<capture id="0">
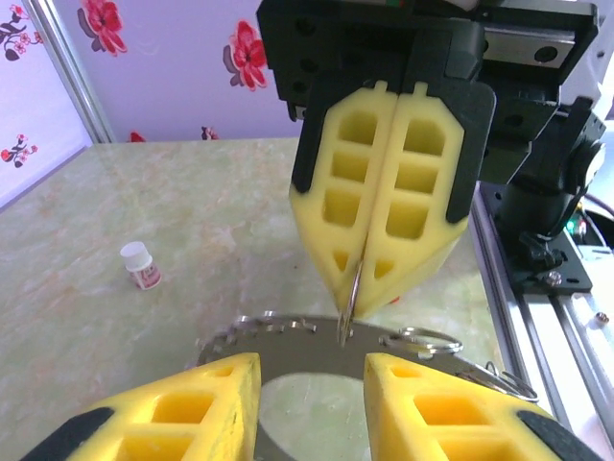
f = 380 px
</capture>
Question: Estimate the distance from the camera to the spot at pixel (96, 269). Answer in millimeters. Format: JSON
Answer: {"estimate_mm": 463}

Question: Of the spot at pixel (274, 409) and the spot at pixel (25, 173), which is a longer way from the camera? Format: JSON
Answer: {"estimate": "spot at pixel (25, 173)"}

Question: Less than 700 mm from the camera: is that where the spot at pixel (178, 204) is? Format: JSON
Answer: {"estimate": true}

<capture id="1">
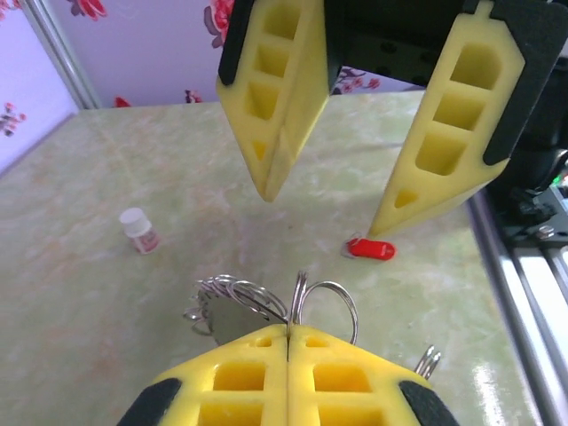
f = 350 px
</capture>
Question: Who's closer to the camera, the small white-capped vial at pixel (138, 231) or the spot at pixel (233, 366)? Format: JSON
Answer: {"estimate": "spot at pixel (233, 366)"}

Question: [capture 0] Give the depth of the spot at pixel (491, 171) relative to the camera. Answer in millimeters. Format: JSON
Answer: {"estimate_mm": 154}

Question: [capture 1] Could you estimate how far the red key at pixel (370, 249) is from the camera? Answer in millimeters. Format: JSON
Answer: {"estimate_mm": 361}

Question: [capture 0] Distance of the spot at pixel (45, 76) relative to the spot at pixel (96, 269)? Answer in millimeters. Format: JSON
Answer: {"estimate_mm": 470}

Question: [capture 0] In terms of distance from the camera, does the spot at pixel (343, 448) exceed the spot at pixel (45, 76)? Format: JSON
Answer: {"estimate": false}

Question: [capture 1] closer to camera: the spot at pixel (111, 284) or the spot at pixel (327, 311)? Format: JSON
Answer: {"estimate": "spot at pixel (327, 311)"}

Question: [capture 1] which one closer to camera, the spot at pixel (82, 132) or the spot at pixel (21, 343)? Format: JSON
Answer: {"estimate": "spot at pixel (21, 343)"}

